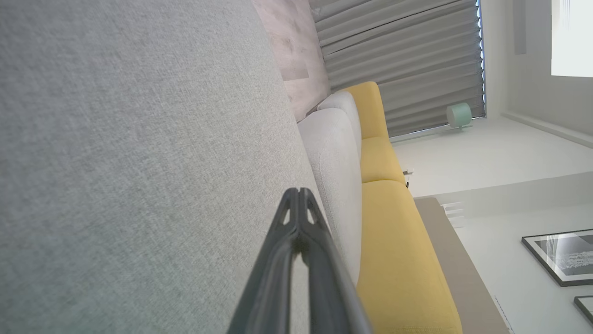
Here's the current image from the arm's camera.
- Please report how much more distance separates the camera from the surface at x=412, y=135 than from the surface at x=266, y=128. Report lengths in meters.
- 3.10 metres
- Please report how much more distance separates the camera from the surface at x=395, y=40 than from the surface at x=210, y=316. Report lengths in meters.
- 2.89 metres
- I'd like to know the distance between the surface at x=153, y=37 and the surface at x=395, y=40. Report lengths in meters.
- 3.69 metres
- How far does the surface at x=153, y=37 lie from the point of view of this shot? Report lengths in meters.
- 0.15 metres
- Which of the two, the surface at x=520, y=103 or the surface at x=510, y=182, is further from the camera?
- the surface at x=520, y=103
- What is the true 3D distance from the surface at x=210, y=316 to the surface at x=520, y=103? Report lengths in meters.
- 4.04 metres
